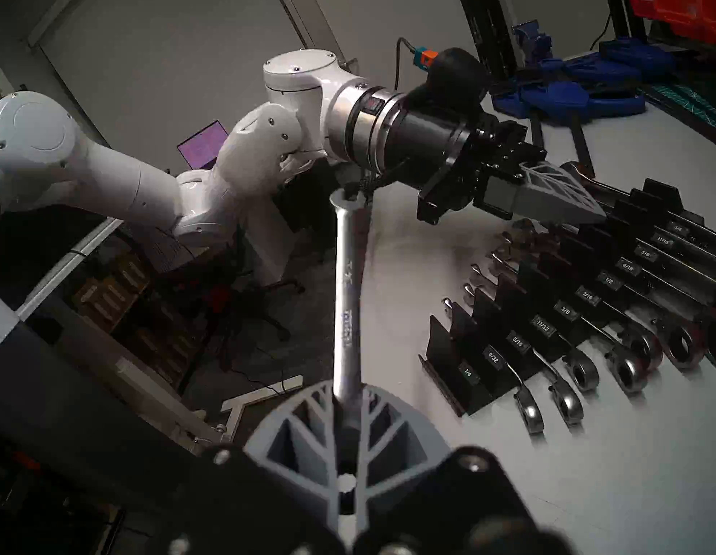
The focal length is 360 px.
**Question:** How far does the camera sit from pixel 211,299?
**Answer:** Its depth is about 2.14 m.

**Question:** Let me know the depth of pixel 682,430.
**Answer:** 0.15 m from the camera.

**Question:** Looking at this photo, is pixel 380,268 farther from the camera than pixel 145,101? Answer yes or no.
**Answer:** no

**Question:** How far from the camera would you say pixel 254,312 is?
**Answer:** Around 2.13 m.

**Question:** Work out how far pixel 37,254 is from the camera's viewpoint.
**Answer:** That's 0.71 m.

